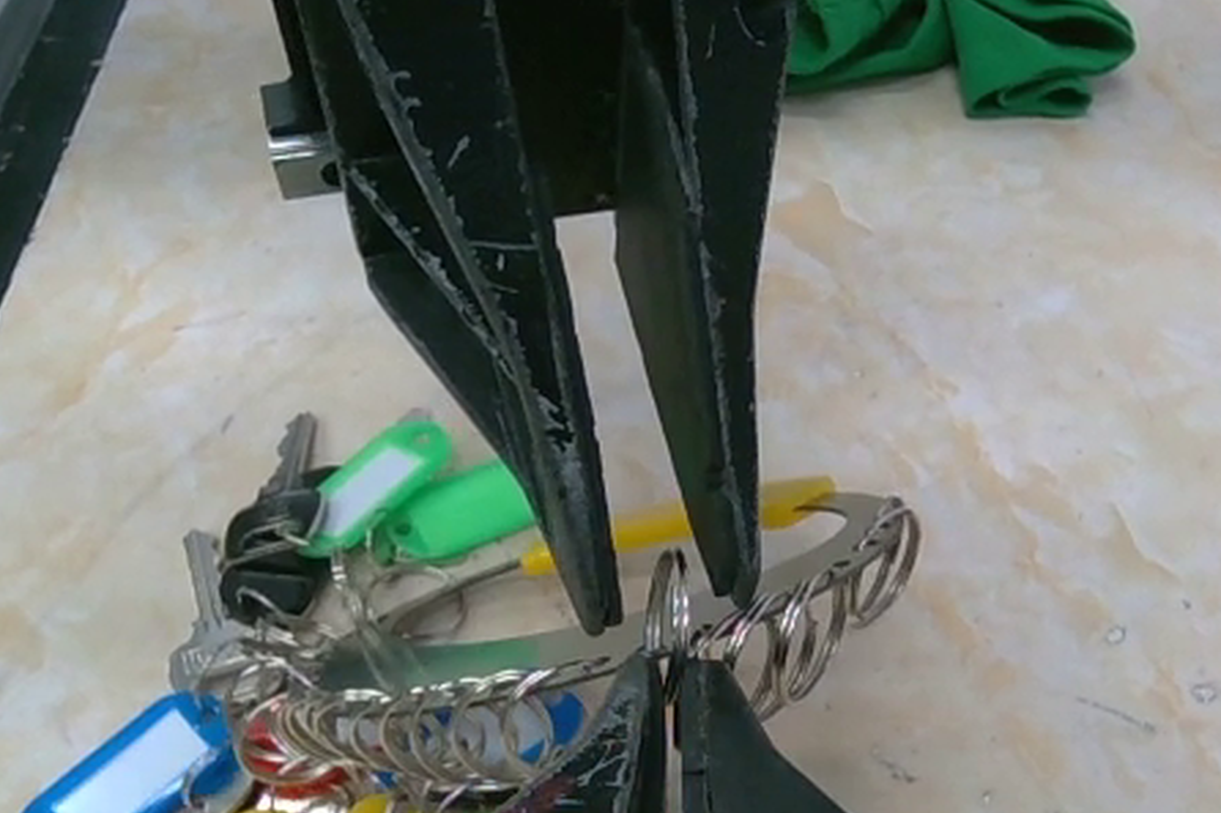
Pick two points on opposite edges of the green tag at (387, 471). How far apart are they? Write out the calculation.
Physical size ≈ 4.2 cm
Opposite edges: (310, 541), (436, 427)
Size in the image = √((436 - 310)² + (541 - 427)²) = 170 px
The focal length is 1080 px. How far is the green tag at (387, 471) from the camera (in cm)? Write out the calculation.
Distance = focal length · physical size / size in the image = 1080 · 4.2 / 170 = 26.7 cm
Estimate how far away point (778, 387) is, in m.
0.305
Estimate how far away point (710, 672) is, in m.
0.137
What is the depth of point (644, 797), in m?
0.098
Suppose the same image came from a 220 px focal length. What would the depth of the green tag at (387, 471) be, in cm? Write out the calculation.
Distance = focal length · physical size / size in the image = 220 · 4.2 / 170 = 5.4 cm
